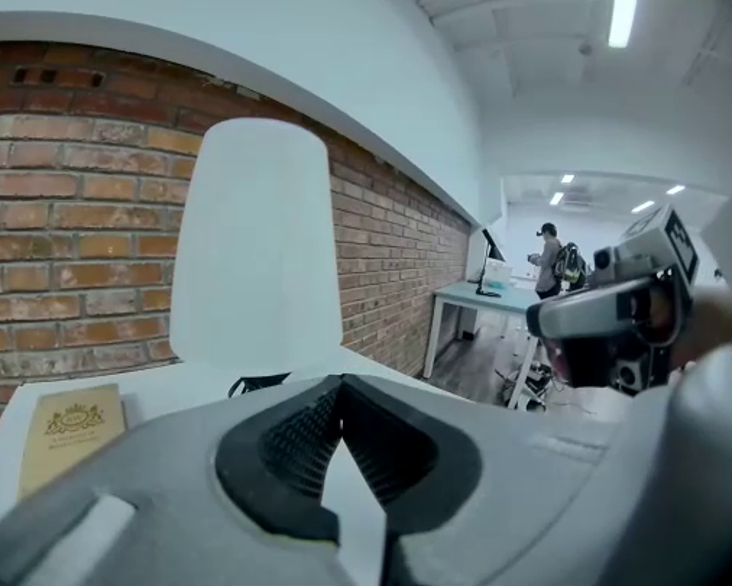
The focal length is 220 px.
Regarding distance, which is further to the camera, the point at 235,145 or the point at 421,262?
the point at 421,262

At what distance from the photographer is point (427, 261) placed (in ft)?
4.88

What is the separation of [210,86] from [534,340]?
2.01 meters

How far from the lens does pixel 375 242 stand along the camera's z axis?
3.124 feet

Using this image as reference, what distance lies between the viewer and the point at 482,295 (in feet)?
5.39

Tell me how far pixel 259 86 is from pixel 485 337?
10.727 ft

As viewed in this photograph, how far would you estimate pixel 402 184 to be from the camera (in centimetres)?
106.7

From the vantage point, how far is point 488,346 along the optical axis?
99.75 inches

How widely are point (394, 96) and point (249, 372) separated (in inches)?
39.78

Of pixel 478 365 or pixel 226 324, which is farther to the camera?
pixel 478 365

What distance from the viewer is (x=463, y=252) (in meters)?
2.33

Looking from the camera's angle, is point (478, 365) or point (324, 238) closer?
point (324, 238)

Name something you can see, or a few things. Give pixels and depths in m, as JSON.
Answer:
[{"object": "lamp shade", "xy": [250, 245], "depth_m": 0.125}]

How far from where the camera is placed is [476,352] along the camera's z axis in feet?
7.78

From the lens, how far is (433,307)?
1.74 metres

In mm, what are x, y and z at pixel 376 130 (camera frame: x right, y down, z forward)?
(46, -543, 621)

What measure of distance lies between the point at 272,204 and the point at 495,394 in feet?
6.86

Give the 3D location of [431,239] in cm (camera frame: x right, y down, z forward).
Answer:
(47.3, -37.6, 150.3)
